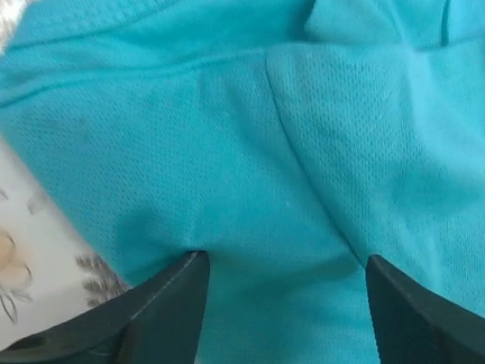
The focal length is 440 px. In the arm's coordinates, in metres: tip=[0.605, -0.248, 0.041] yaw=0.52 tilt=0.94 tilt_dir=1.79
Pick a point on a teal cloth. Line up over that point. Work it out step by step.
Teal cloth: pixel (292, 107)
Going straight down, the gripper lands at: (281, 262)
Offset right in the picture ~ -0.001 m
Offset up in the picture ~ 0.050 m
Picture right, in the arm's axes = (cos(yaw), sin(yaw)) = (cos(0.52), sin(0.52)) = (0.868, 0.497)
Picture up, in the arm's axes = (-sin(yaw), cos(yaw)) = (-0.497, 0.868)
Move = offset right * picture right + offset up * picture up = -0.001 * (0.868, 0.497) + 0.050 * (-0.497, 0.868) = (-0.026, 0.043) m
New position = tip + move = (0.605, -0.248) + (-0.026, 0.043) = (0.579, -0.205) m
Distance to move = sqrt((-0.026)**2 + 0.043**2) = 0.050 m
Lined up before the move (within 0.02 m)? 0.050 >= 0.02, so no
